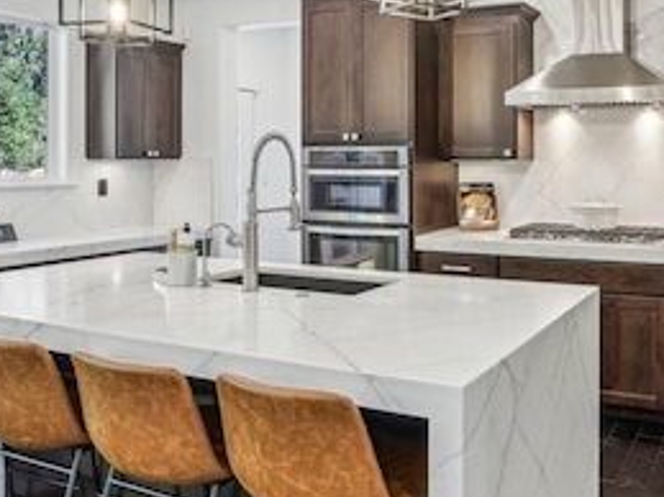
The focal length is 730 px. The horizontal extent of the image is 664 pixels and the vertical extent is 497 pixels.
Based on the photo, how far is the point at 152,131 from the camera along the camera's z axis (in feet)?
20.2

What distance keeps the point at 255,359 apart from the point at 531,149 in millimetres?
3247

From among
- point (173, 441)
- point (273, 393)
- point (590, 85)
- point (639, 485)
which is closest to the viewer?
point (273, 393)

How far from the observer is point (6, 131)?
5.69 m

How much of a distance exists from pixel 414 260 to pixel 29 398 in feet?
8.62

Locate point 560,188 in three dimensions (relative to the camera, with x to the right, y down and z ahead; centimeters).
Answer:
(151, -40, 462)

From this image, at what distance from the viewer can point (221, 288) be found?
2932mm

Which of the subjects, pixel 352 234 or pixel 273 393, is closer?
pixel 273 393

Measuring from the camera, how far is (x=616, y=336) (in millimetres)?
3903

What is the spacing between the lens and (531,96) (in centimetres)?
400

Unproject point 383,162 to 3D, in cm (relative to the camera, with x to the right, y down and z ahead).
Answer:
(35, -56, 465)

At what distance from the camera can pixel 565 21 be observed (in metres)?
4.42

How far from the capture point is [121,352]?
2258 mm

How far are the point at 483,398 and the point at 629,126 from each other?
323 centimetres

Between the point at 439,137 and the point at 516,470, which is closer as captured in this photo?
the point at 516,470

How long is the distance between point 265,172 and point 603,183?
388 cm

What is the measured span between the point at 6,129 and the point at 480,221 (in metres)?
3.48

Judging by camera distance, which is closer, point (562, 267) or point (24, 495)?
point (24, 495)

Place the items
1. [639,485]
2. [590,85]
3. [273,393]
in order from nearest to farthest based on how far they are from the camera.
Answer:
1. [273,393]
2. [639,485]
3. [590,85]

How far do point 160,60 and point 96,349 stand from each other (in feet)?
13.9

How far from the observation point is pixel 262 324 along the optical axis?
2303mm

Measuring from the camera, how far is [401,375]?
1716 mm

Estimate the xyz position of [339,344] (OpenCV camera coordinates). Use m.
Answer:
(0.04, 0.25, 2.03)
